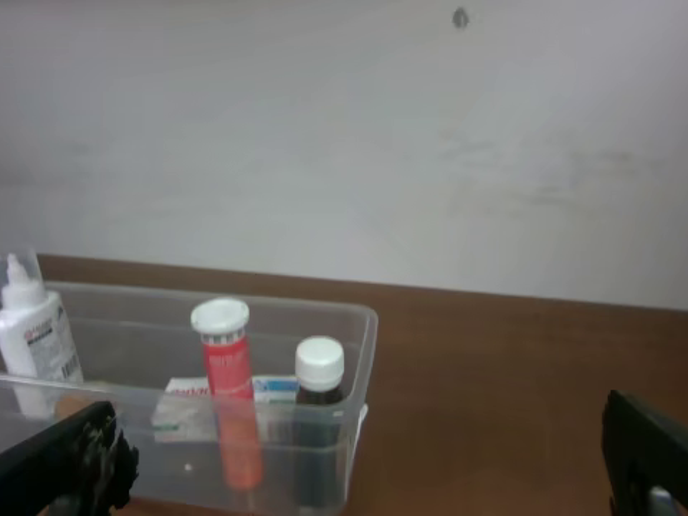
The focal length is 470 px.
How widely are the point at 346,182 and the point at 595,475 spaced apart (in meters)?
0.425

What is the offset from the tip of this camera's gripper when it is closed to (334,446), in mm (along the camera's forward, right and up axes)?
(187, -5, -80)

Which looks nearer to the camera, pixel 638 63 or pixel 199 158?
pixel 638 63

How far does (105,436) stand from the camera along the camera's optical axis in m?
0.088

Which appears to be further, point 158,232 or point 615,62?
point 158,232

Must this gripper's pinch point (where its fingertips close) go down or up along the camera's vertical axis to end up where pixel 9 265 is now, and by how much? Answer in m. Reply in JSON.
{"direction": "up", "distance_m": 0.028}

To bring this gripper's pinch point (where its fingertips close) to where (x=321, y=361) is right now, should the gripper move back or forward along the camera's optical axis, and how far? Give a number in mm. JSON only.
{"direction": "forward", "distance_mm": 187}

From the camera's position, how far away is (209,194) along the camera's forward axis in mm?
667

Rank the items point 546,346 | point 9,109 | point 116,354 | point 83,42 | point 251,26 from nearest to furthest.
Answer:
1. point 116,354
2. point 546,346
3. point 251,26
4. point 83,42
5. point 9,109

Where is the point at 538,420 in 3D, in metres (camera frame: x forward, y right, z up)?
(0.401, 0.168, -0.141)

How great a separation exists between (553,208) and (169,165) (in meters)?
0.525

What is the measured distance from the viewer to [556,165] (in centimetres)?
56.7

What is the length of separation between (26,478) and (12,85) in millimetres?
789

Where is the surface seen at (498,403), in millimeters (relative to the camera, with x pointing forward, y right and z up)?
(423, 140, -132)

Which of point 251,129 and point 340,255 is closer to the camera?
point 251,129

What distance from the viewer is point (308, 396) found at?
28.8 centimetres

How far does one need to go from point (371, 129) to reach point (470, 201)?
15.7 cm

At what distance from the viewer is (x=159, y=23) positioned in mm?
593

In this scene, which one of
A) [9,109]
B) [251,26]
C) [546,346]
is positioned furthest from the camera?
[9,109]

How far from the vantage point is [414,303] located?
1.982 ft

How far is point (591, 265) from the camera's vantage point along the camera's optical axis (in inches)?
23.70

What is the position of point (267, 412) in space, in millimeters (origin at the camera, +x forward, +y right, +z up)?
(271, -45, -90)

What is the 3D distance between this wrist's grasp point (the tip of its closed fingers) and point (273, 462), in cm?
22.3

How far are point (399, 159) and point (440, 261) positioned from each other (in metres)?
0.150

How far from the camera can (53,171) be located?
70.2 centimetres

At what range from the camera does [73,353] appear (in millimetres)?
417

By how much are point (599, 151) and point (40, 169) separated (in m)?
0.785
